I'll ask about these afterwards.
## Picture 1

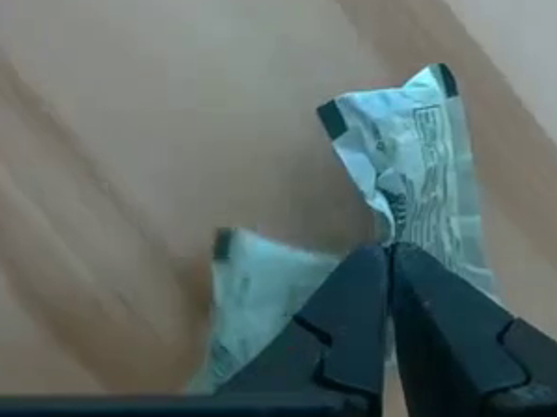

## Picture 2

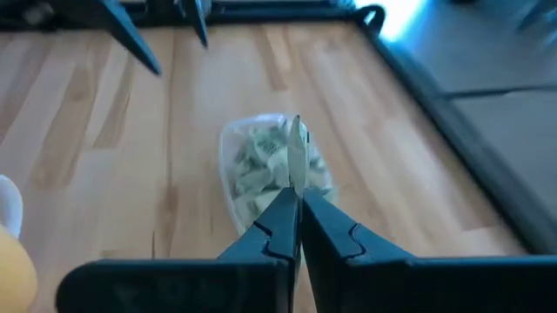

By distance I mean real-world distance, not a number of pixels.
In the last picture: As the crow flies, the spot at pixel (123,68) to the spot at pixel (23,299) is 324 mm.
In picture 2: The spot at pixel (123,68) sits 429 mm from the camera.
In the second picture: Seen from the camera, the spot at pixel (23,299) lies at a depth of 222 mm.
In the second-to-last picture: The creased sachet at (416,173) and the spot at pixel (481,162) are 19 mm apart.
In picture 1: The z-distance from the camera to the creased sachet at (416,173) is 110 mm.
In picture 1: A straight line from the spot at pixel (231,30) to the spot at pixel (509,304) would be 78 mm long.
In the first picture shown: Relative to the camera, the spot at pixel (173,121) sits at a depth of 117 mm.
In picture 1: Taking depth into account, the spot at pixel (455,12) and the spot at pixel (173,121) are 61 mm apart.
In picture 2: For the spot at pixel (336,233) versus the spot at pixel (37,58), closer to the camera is the spot at pixel (336,233).
